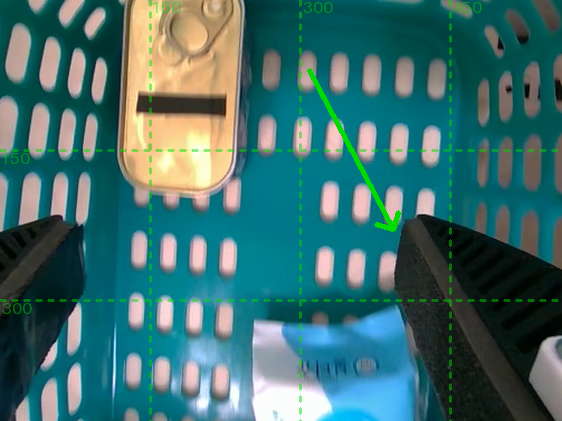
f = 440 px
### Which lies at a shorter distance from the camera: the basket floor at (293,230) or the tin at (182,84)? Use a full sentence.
Weighing the basket floor at (293,230) against the tin at (182,84) for camera distance, the nearer is the tin.

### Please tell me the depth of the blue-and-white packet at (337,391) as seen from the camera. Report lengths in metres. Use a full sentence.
The distance from the camera to the blue-and-white packet at (337,391) is 0.211 m.

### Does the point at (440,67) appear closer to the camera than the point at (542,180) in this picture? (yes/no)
no

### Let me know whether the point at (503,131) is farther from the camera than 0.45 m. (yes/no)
no

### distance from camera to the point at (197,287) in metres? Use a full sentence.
The distance between the lens and the point at (197,287) is 0.258 m.

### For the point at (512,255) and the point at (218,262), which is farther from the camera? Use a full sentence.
Checking the point at (512,255) against the point at (218,262), the farther from the camera turns out to be the point at (218,262).

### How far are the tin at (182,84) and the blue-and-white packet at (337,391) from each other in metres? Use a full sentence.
The blue-and-white packet at (337,391) lies at a distance from the tin at (182,84) of about 0.162 m.

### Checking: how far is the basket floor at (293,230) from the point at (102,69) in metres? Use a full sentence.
distance from the basket floor at (293,230) to the point at (102,69) is roughly 0.136 m

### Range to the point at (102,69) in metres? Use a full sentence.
The distance from the camera to the point at (102,69) is 0.225 m.

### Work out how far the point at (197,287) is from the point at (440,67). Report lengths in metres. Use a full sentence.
The distance separating the point at (197,287) and the point at (440,67) is roughly 0.187 m.

